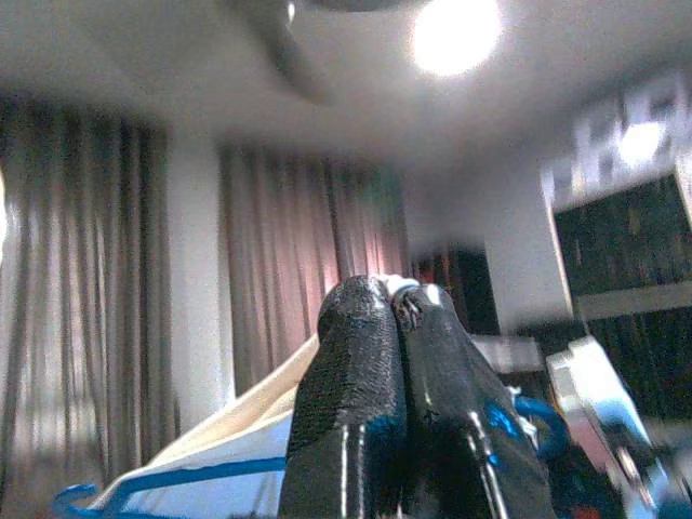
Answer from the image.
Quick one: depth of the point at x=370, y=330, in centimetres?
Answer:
7.1 cm
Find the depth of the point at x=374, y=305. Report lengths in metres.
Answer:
0.079 m
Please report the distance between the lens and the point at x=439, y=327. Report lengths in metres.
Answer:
0.074 m
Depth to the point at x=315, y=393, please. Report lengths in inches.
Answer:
2.6 in
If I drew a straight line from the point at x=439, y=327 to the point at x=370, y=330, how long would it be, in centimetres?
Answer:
1.2 cm
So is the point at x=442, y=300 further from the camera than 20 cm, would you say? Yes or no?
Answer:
no
